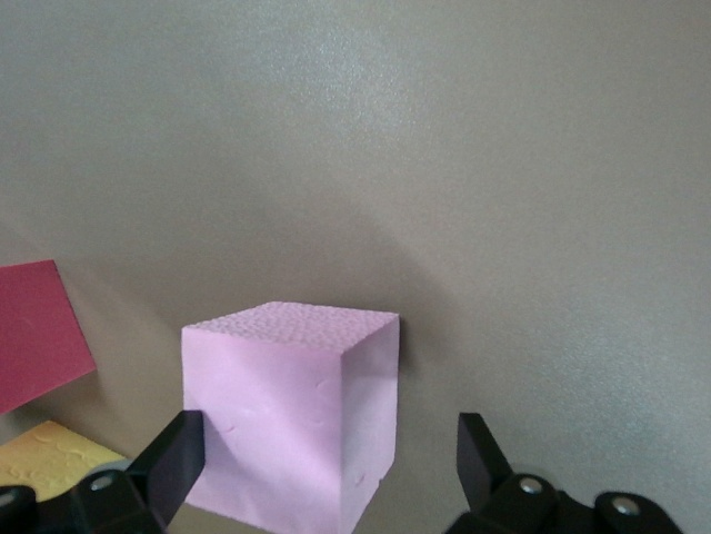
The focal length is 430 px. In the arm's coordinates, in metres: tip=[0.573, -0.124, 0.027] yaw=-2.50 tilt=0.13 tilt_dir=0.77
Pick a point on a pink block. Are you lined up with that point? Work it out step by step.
Pink block: pixel (292, 383)
Where the gripper would land: (331, 434)
Gap right in the picture: about -0.006 m
Gap up in the picture: about 0.031 m
Picture right, in the arm's axes = (cos(yaw), sin(yaw)) = (cos(-2.50), sin(-2.50)) = (-0.801, -0.598)
Picture up, in the arm's axes = (-sin(yaw), cos(yaw)) = (0.598, -0.801)
Move = gap right * picture right + gap up * picture up = -0.006 * (-0.801, -0.598) + 0.031 * (0.598, -0.801) = (0.023, -0.021) m
Target = tip + move = (0.573, -0.124) + (0.023, -0.021) = (0.596, -0.145) m
Length of the move = sqrt(0.023^2 + (-0.021)^2) = 0.031 m
Lined up (within 0.02 m)? 0.031 >= 0.02, so no
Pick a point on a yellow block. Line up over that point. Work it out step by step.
Yellow block: pixel (50, 456)
Where the gripper would land: (331, 434)
Gap right in the picture: about -0.140 m
Gap up in the picture: about -0.027 m
Picture right, in the arm's axes = (cos(yaw), sin(yaw)) = (cos(-2.50), sin(-2.50)) = (-0.801, -0.598)
Picture up, in the arm's axes = (-sin(yaw), cos(yaw)) = (0.598, -0.801)
Move = gap right * picture right + gap up * picture up = -0.140 * (-0.801, -0.598) + (-0.027) * (0.598, -0.801) = (0.096, 0.105) m
Target = tip + move = (0.573, -0.124) + (0.096, 0.105) = (0.669, -0.019) m
Length of the move = sqrt(0.096^2 + 0.105^2) = 0.142 m
Lined up already (within 0.02 m)? 0.142 >= 0.02, so no
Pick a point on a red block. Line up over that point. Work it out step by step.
Red block: pixel (46, 353)
Where the gripper would land: (331, 434)
Gap right in the picture: about -0.134 m
Gap up in the picture: about 0.025 m
Picture right, in the arm's axes = (cos(yaw), sin(yaw)) = (cos(-2.50), sin(-2.50)) = (-0.801, -0.598)
Picture up, in the arm's axes = (-sin(yaw), cos(yaw)) = (0.598, -0.801)
Move = gap right * picture right + gap up * picture up = -0.134 * (-0.801, -0.598) + 0.025 * (0.598, -0.801) = (0.122, 0.060) m
Target = tip + move = (0.573, -0.124) + (0.122, 0.060) = (0.695, -0.064) m
Length of the move = sqrt(0.122^2 + 0.060^2) = 0.136 m
Lined up already (within 0.02 m)? 0.136 >= 0.02, so no
